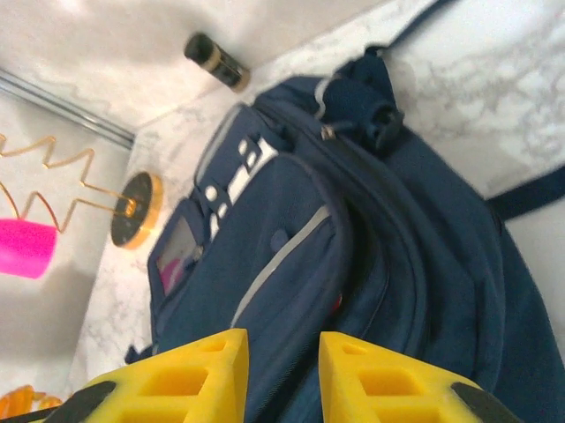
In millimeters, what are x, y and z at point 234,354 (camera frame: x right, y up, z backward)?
(-10, -31, -75)

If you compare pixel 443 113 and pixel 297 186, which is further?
pixel 443 113

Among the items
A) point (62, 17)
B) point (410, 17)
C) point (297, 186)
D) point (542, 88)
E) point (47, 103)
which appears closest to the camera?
point (297, 186)

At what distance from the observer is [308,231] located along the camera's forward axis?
198 mm

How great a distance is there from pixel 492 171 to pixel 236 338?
0.283 metres

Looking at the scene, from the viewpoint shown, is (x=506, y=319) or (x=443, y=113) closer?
(x=506, y=319)

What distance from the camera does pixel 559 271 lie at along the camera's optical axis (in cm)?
23.9

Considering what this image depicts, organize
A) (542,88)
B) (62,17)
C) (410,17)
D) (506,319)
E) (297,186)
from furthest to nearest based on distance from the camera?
1. (62,17)
2. (410,17)
3. (542,88)
4. (297,186)
5. (506,319)

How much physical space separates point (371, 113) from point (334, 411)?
26.1cm

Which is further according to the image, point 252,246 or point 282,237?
point 252,246

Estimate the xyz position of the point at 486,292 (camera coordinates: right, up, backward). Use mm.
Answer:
(111, -42, -186)

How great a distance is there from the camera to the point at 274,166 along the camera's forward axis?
258 mm

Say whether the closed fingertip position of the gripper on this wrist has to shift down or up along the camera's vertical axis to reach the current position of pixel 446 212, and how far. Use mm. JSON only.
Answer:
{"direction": "up", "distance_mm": 37}

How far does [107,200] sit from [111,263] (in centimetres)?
20.0

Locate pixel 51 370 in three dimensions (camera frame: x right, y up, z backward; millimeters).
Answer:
(-477, -323, -711)

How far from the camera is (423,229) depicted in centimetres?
19.5

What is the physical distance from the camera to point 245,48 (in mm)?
527

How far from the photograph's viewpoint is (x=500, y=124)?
0.962 ft

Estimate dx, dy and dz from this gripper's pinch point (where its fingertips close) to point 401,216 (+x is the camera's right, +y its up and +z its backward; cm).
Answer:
(6.4, 3.5, -9.7)

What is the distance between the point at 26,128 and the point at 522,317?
88.3 cm

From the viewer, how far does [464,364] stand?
0.578ft

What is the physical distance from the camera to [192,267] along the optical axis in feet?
1.255

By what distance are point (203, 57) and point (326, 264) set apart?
17.60 inches

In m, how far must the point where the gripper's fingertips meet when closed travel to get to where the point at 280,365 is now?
0.082

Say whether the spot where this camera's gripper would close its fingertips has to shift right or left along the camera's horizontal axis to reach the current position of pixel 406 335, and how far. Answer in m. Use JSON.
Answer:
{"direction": "right", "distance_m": 0.058}

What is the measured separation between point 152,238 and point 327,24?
448 millimetres

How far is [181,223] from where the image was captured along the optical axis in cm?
44.8
